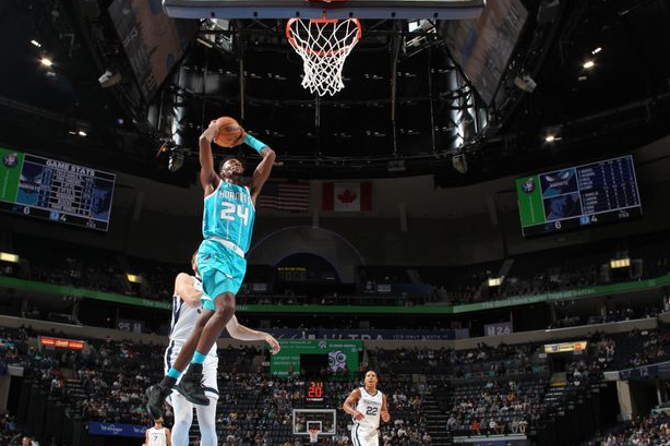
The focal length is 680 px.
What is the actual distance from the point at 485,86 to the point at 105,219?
75.6ft

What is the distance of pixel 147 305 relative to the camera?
139 feet

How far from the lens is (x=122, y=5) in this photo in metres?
19.3

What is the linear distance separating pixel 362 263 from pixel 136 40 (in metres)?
29.6

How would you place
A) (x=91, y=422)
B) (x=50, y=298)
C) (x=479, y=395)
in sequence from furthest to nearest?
(x=50, y=298), (x=479, y=395), (x=91, y=422)

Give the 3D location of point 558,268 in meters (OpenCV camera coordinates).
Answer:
(14.46, 2.98, 43.90)

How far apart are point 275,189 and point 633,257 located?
22.3m

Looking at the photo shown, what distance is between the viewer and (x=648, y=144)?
3816cm

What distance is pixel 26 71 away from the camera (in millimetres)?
32983

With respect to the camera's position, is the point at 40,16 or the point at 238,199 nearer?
the point at 238,199

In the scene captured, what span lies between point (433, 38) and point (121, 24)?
14.0 metres

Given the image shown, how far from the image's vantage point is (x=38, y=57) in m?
31.9

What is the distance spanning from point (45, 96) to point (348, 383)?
71.0 ft

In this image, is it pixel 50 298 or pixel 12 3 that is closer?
pixel 12 3

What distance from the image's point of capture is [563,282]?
41463 millimetres

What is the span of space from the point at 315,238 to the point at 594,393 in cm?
2231

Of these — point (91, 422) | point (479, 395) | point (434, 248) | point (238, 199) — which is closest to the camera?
point (238, 199)

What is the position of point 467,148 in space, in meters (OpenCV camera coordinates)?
(6.12, -3.42, 31.39)

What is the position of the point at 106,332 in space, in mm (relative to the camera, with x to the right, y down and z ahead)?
(-13873, 6626, 40593)

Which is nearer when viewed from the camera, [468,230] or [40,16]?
[40,16]

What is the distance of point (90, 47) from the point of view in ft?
72.6

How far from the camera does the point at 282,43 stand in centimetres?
3160

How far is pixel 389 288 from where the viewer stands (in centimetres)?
4548
